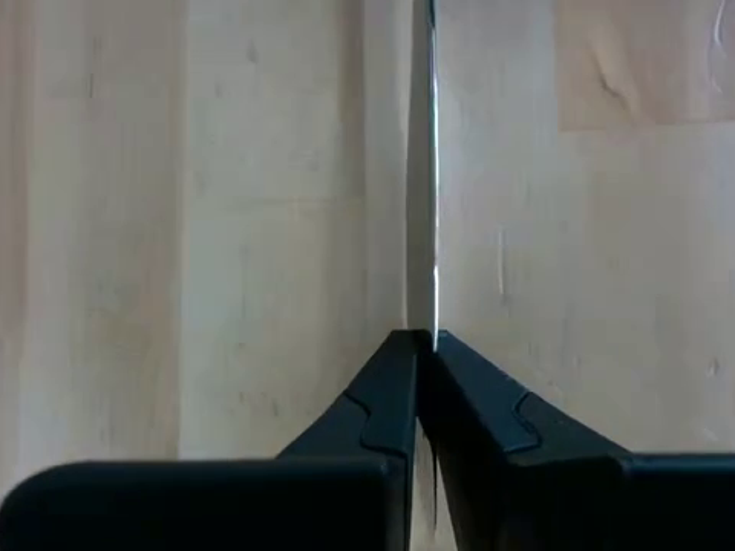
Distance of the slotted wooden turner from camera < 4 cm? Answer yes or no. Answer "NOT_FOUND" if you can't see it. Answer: NOT_FOUND
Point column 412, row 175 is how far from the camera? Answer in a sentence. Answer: Seen from the camera, point column 412, row 175 lies at a depth of 9.8 cm.
